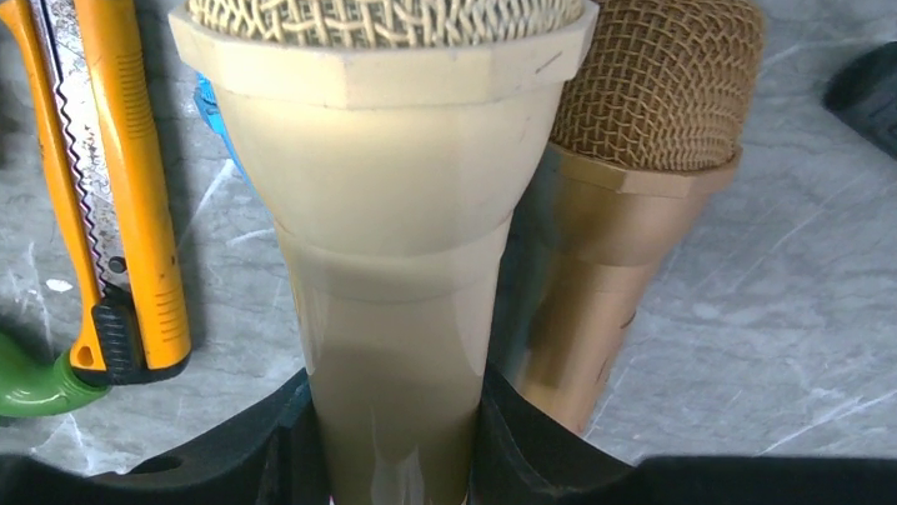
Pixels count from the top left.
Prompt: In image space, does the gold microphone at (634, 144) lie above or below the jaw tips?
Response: Above

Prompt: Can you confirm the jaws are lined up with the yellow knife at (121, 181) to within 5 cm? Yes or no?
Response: No

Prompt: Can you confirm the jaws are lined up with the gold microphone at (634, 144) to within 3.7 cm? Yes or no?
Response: No

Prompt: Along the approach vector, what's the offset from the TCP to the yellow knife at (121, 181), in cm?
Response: 3.2 cm

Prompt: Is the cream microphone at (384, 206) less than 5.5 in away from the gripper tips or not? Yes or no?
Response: Yes

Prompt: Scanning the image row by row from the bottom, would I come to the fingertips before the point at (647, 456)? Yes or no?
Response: No

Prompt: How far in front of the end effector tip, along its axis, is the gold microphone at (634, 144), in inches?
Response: 0.3 in

